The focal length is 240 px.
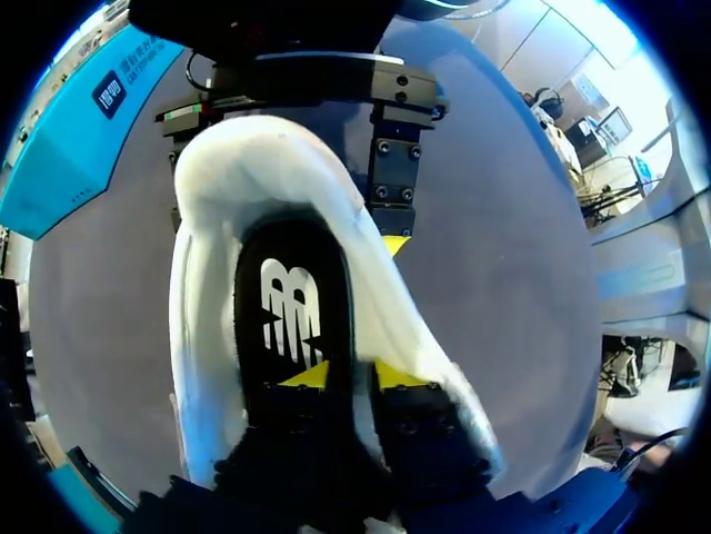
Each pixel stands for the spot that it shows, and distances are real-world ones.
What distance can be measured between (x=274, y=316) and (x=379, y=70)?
0.116 m

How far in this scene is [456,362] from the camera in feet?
0.525

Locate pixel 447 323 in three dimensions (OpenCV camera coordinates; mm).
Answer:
(70, 38, 164)

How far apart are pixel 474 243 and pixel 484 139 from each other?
0.469 feet

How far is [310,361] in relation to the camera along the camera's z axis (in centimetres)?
11.3

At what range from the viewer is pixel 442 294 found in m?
0.168

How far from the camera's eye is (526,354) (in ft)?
0.561

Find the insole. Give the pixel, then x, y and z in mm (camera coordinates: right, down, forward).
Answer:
[291, 323], at (-30, 25, 111)

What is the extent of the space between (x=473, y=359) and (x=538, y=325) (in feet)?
0.302

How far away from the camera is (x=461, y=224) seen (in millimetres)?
182

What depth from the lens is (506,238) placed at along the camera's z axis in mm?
188

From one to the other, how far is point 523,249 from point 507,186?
7.1cm

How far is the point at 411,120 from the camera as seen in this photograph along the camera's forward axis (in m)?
0.076

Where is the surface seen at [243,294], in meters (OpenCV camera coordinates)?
(-0.052, 0.010, 0.103)

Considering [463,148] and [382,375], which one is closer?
[382,375]

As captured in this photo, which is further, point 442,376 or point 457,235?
point 457,235

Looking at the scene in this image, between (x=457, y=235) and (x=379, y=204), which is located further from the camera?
(x=457, y=235)

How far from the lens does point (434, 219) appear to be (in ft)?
0.586
